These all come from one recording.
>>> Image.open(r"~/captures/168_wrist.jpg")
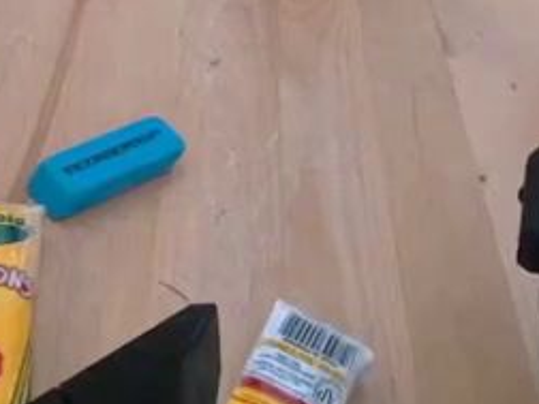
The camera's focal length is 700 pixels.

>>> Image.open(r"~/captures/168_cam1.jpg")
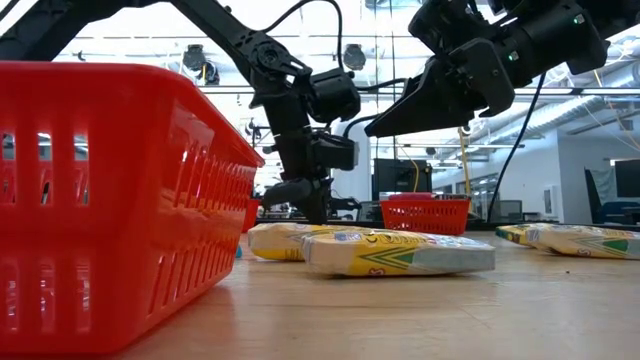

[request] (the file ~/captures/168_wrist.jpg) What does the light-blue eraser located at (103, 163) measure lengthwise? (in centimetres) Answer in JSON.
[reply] {"value_cm": 6.0}
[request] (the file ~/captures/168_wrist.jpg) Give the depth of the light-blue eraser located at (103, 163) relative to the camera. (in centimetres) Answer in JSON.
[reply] {"value_cm": 25.4}
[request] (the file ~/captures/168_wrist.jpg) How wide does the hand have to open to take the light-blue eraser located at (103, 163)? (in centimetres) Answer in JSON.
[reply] {"value_cm": 2.4}
